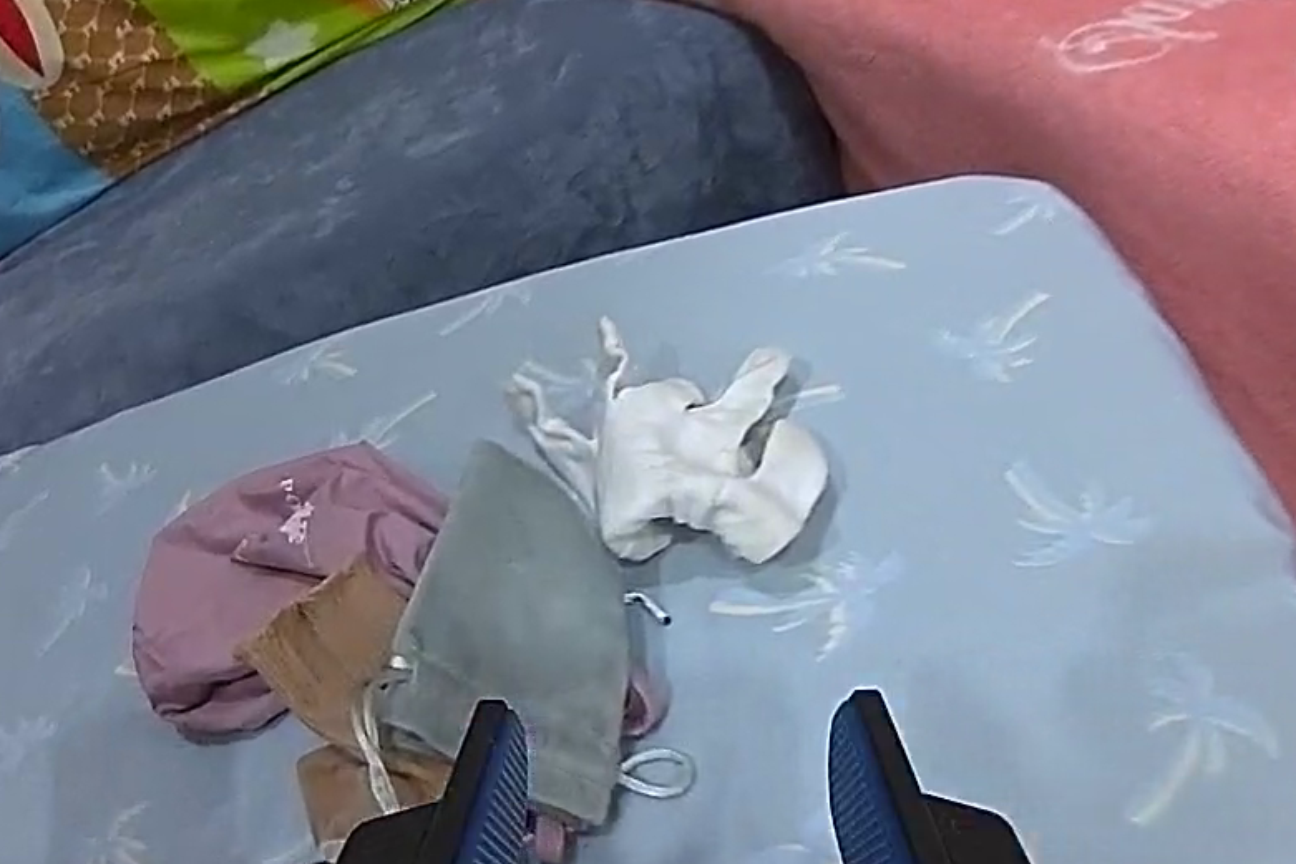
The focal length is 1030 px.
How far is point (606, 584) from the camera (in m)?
0.301
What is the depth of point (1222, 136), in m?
0.355
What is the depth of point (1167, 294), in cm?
41.4
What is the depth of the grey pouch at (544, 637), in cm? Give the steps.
Actual size ≈ 6.5 cm
Endpoints: (417, 584), (628, 673)
Size in the image = √((628 - 417)² + (673 - 584)²) = 229 px
Depth = focal length × actual size / size in the image = 1030 × 6.5 / 229 = 29.2 cm
